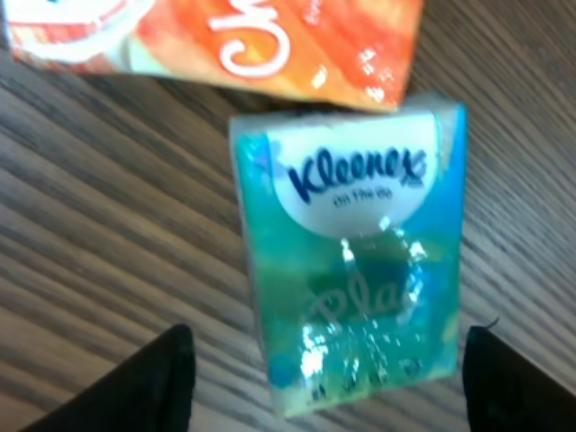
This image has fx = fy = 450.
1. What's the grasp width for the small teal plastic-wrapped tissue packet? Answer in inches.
The width across the small teal plastic-wrapped tissue packet works out to 2 in.
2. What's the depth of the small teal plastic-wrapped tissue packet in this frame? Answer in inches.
The photo places the small teal plastic-wrapped tissue packet at a depth of 4 in.
